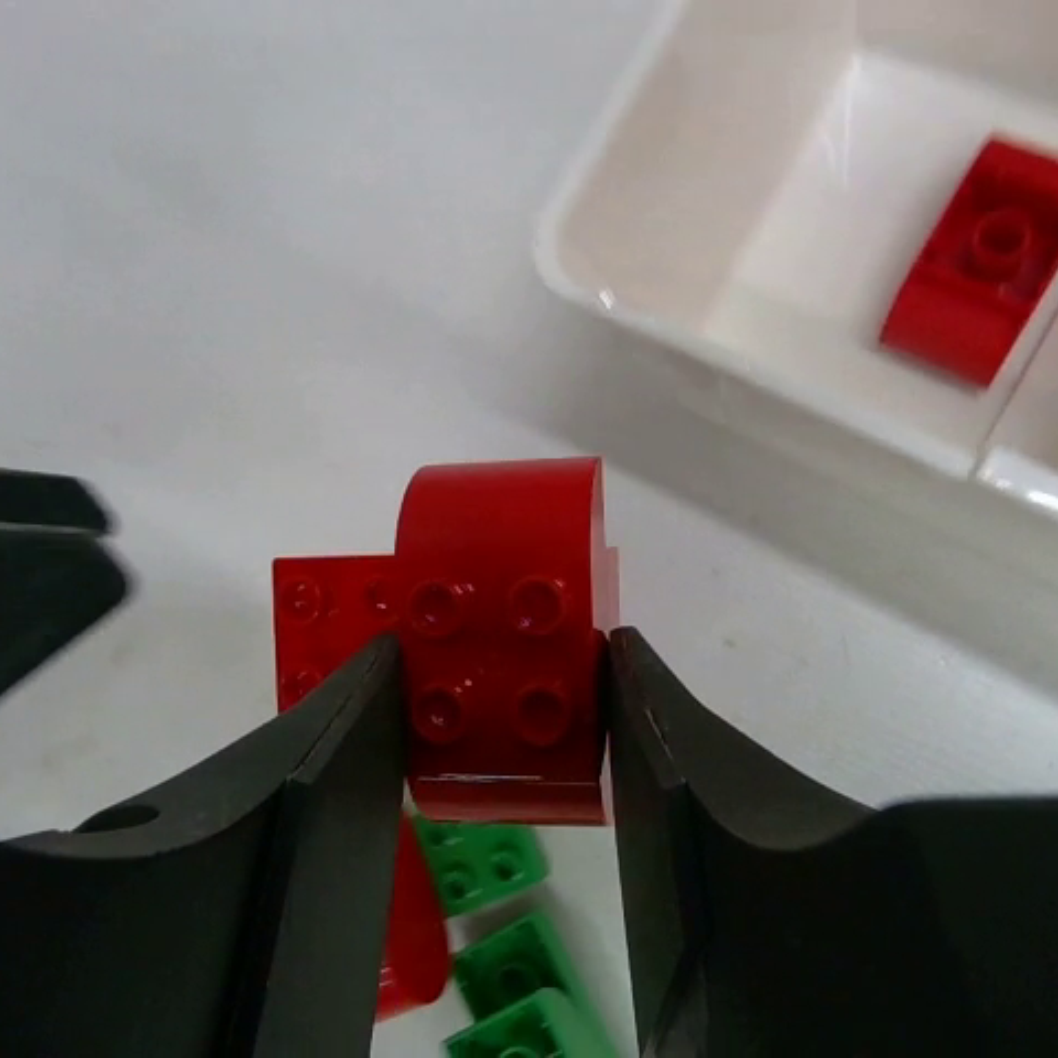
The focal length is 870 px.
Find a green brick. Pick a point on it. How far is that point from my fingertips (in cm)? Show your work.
Where the fingertips would meet: at (509, 648), depth ≈ 14.9 cm
Green brick: at (483, 865), depth ≈ 25.0 cm
Ahead = object depth − fingertip depth = 25.0 − 14.9 = 10.1 cm
Right of the fingertips ≈ -1.1 cm
Down from the fingertips ≈ 7.6 cm
Distance = √(ahead² + right² + down²) = √(10.1² + (-1.1)² + 7.6²) = 12.7 cm
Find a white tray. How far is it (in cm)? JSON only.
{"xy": [752, 197], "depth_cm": 25.0}
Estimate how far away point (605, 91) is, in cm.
28.4
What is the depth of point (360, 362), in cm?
29.9
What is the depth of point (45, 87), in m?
0.37
